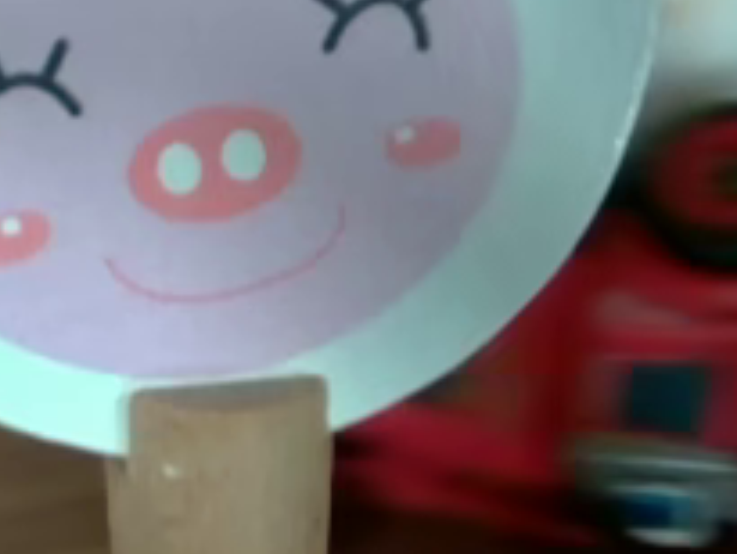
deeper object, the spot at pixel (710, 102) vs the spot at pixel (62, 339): the spot at pixel (710, 102)
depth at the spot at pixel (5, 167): 6.5 centimetres
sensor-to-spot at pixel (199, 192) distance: 6.9 centimetres
